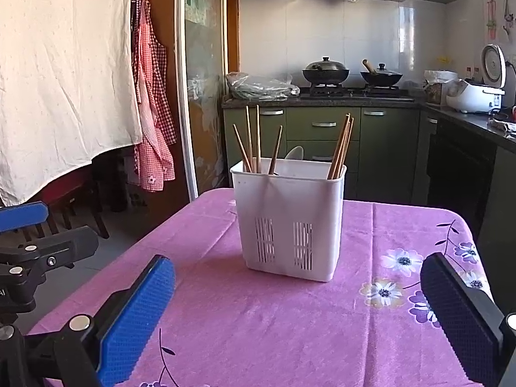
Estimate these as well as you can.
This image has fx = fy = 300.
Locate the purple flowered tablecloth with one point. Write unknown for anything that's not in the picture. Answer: (297, 344)
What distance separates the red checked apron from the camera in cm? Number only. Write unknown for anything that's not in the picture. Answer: 127.1
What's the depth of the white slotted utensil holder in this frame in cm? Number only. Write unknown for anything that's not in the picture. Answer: 38.3
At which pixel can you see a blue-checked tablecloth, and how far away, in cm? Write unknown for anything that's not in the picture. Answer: unknown
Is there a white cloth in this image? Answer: yes
